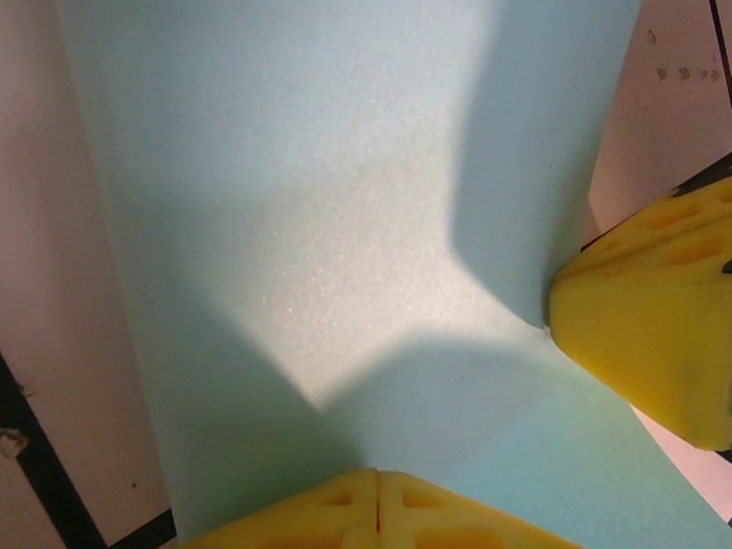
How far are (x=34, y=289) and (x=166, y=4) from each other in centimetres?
4.1

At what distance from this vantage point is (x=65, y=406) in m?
0.07

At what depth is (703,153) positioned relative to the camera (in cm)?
16.0

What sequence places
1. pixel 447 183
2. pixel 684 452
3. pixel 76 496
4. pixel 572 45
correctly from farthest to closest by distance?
pixel 684 452 > pixel 572 45 > pixel 447 183 > pixel 76 496

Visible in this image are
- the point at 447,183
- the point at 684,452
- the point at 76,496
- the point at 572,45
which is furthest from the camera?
the point at 684,452

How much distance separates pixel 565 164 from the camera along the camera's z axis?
0.12 metres

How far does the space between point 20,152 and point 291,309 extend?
0.04 meters

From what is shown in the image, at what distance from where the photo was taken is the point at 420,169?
0.10 metres

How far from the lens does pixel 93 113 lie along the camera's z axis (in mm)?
72

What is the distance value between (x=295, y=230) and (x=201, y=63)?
26 millimetres

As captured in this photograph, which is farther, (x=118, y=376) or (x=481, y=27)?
(x=481, y=27)

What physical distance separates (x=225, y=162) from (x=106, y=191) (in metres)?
0.02

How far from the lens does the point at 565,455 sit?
0.12m

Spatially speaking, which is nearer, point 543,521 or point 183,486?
point 183,486

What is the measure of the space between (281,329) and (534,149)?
6.6cm

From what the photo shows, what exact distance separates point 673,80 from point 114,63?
0.471ft

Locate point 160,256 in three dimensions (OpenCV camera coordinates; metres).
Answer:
(-0.027, -0.002, 0.074)

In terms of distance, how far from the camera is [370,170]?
0.09 meters

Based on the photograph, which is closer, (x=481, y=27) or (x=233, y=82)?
(x=233, y=82)

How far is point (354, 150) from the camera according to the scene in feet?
0.30

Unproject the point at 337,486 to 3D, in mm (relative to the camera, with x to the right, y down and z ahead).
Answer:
(-4, 32, 83)

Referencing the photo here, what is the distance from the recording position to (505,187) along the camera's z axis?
0.361 ft

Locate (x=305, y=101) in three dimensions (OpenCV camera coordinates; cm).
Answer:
(-0.9, -2.6, 8.6)
